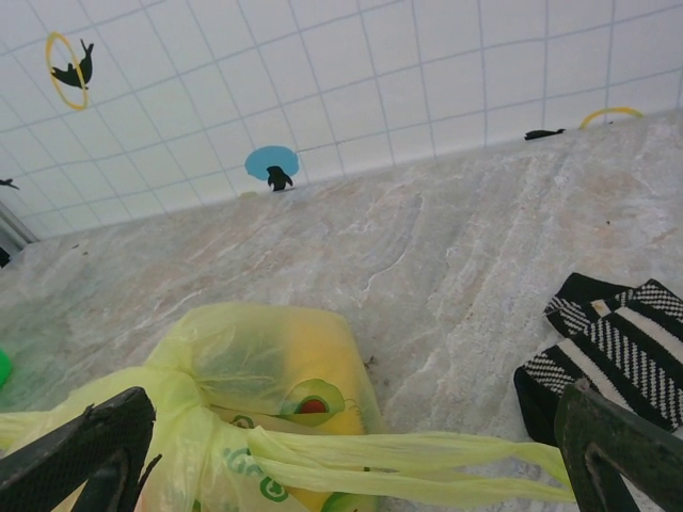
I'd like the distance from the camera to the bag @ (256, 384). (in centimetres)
25.0 centimeters
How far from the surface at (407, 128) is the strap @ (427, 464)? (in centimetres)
48.4 centimeters
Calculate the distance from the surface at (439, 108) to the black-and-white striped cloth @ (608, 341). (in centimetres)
38.4 centimeters
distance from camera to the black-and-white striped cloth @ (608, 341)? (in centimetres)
27.8 centimeters
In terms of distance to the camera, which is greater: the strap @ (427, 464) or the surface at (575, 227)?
the surface at (575, 227)
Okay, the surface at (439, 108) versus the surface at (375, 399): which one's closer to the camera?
the surface at (375, 399)
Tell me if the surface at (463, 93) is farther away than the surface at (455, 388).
yes
